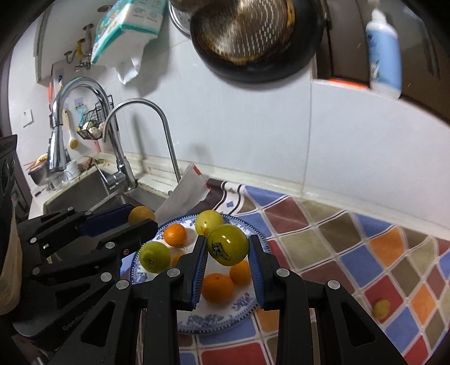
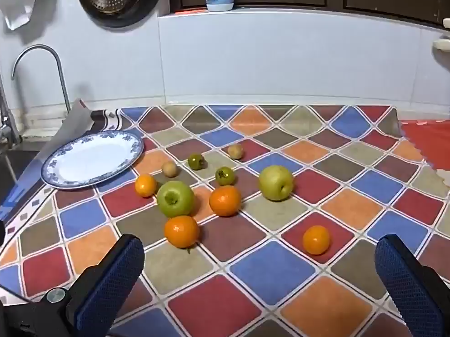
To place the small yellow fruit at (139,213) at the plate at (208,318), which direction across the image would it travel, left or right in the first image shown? right
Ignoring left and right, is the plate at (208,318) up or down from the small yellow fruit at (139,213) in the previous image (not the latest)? down
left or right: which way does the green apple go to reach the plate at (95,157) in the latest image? left
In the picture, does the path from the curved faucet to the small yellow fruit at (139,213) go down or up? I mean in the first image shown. down
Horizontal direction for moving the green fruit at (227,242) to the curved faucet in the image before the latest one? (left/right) left
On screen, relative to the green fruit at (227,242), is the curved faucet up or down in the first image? up
